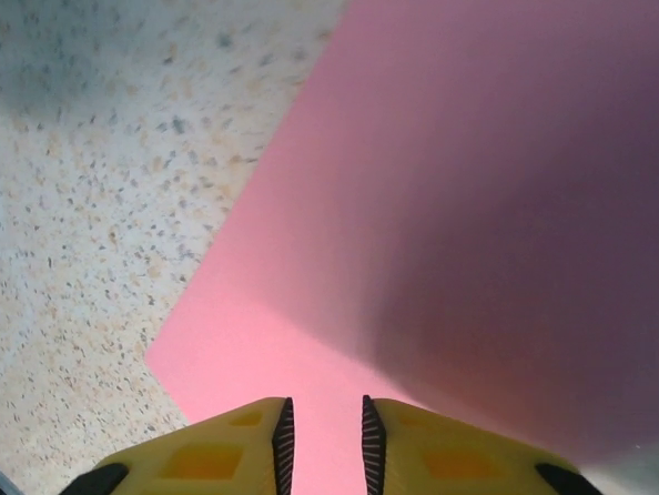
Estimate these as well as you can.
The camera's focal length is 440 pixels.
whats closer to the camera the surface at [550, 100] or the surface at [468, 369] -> The surface at [550, 100]
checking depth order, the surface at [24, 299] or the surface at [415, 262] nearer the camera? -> The surface at [415, 262]
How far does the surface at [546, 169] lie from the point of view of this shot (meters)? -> 0.08 meters
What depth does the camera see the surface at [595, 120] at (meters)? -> 0.07 meters
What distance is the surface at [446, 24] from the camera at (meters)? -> 0.08 meters
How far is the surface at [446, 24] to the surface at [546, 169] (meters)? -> 0.03 meters
